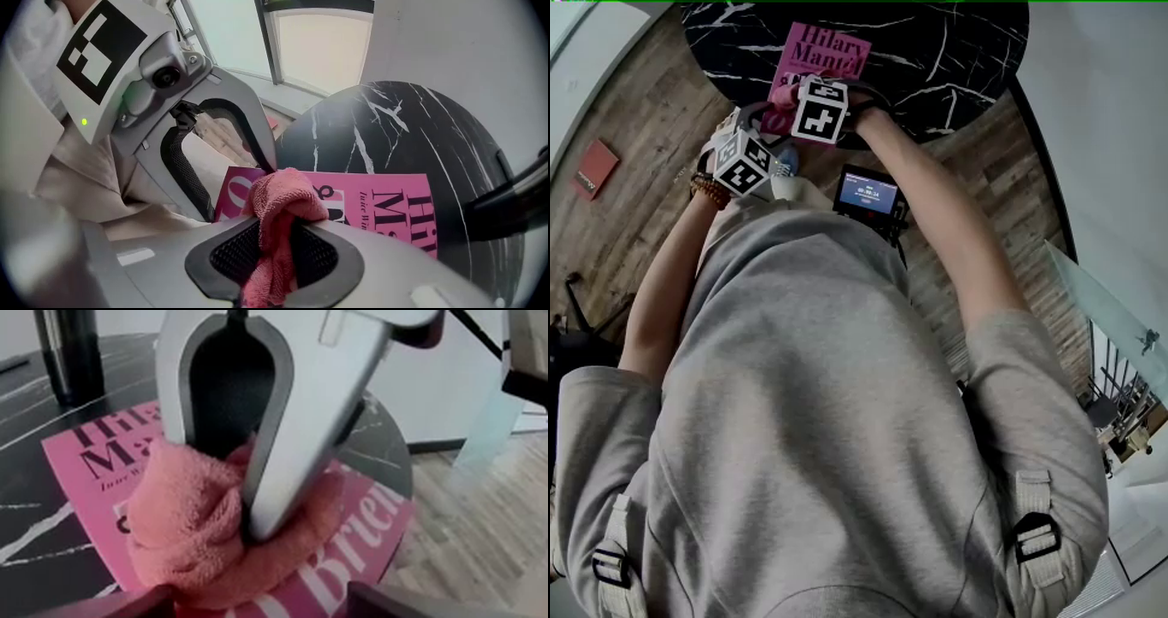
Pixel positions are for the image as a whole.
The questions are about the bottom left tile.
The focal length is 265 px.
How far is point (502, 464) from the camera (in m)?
1.571
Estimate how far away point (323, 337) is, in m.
0.079
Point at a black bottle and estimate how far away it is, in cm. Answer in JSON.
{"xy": [62, 316], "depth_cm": 24.0}
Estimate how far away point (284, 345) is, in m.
0.086
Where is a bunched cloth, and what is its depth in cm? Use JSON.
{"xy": [193, 527], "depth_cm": 9.3}
